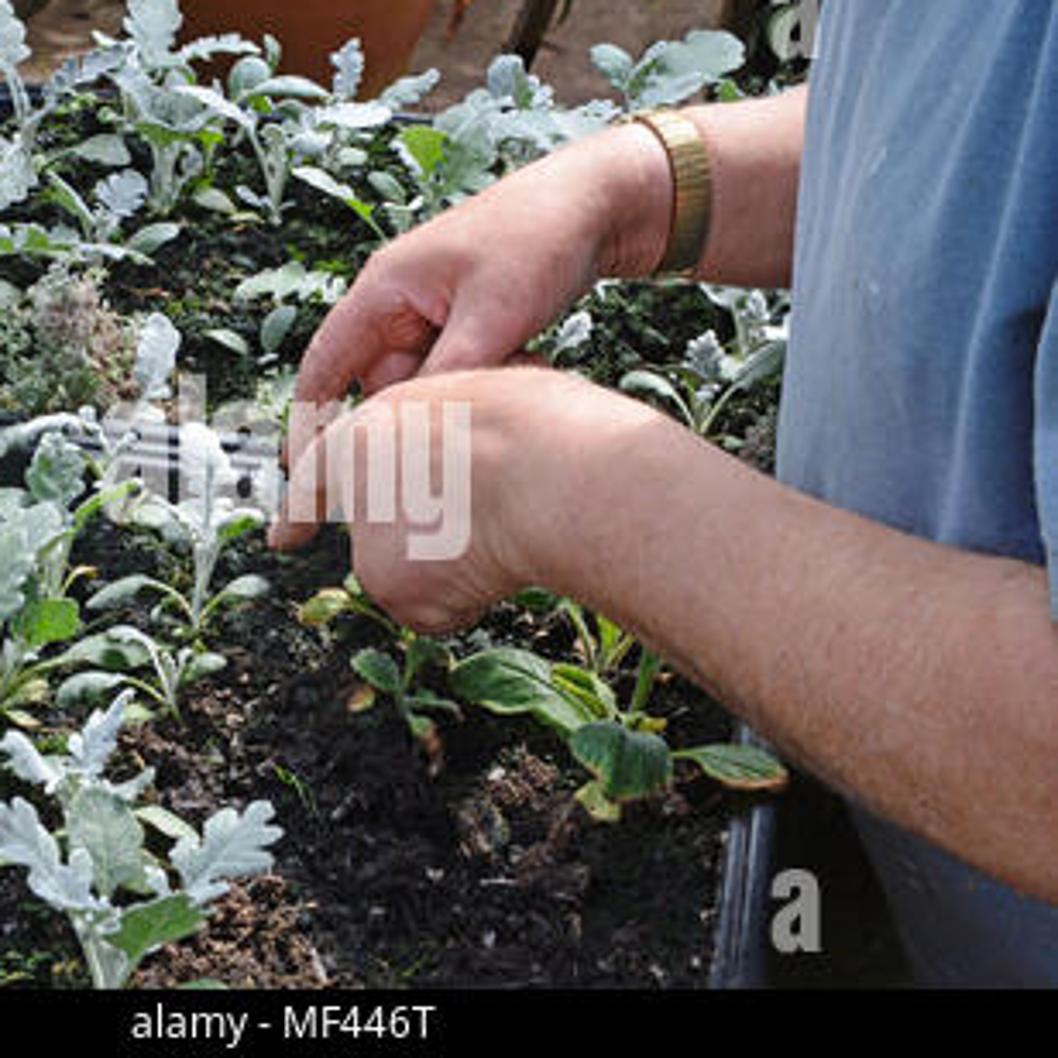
**Is pixel 918,719 nearer to the point the photo was taken from than the gold wristwatch? Return a boolean.**
true

**What distance separates the young plant at 602,726 from the camera?**
~38.2 in

**What's the depth of the green leaf at 516,688 in this frame?**
~39.6 in

**Please determine how far apart pixel 49,729 and the gold wristwatch at 681,187 are.**
~12.8 in

**How far into the scene is pixel 49,729, counting from the camera?**
~40.0 in

**Determine whether pixel 358,884 is located at a distance greater than 50 in from the camera. Return a boolean.**
false

